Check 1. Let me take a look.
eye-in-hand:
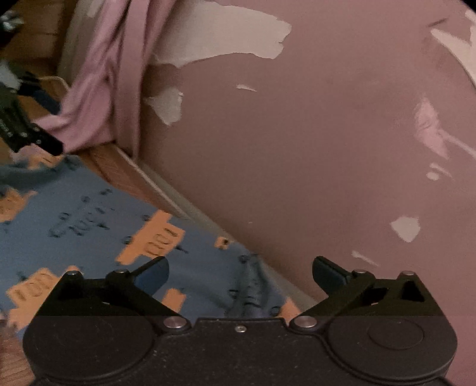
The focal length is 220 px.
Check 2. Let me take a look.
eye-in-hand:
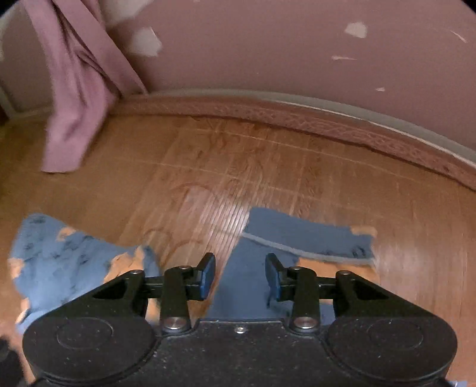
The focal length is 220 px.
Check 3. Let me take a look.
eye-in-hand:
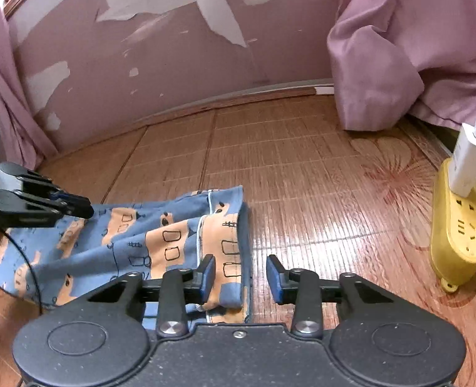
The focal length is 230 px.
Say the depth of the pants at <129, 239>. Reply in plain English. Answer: Maybe 213mm.
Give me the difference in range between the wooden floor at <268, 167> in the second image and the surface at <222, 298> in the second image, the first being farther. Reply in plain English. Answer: Looks like 63mm.
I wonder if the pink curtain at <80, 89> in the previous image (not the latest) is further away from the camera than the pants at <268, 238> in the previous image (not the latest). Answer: Yes.
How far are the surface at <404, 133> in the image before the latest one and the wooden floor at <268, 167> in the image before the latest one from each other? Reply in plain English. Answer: Straight line: 207mm.
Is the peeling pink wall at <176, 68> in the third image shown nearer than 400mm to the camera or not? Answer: No.
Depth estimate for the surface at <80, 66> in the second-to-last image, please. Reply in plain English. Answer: About 252mm.
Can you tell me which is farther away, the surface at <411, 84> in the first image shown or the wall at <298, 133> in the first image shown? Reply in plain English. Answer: My answer is the wall at <298, 133> in the first image shown.
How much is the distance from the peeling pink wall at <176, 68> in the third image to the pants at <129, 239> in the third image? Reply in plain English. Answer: It's about 440mm.
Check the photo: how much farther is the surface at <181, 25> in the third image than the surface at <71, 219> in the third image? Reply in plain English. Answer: I'd say 134mm.
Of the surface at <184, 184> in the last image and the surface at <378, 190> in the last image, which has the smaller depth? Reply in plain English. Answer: Should be the surface at <378, 190> in the last image.
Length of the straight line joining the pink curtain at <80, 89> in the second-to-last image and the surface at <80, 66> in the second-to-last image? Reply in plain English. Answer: Close to 50mm.
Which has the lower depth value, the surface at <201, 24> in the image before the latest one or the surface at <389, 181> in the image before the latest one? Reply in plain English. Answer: It looks like the surface at <389, 181> in the image before the latest one is nearer.
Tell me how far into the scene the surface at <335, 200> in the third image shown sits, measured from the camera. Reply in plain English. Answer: About 225mm.
